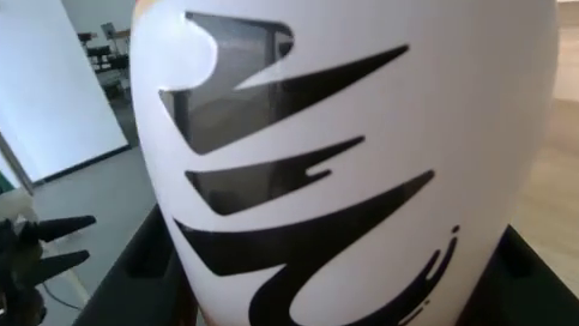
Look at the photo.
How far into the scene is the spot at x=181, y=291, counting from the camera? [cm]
Its depth is about 7.8cm.
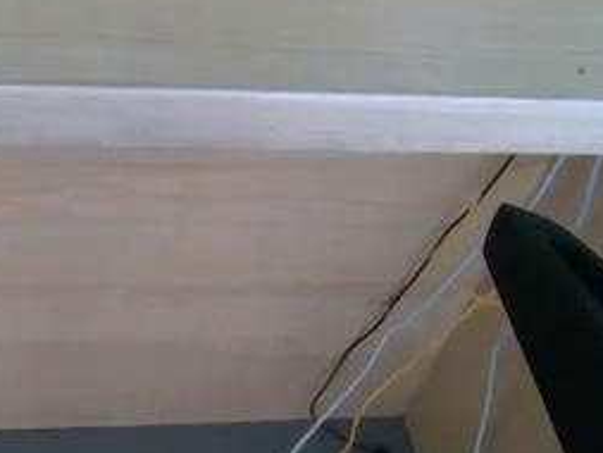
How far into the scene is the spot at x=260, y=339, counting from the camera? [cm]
Its depth is about 108.9cm.
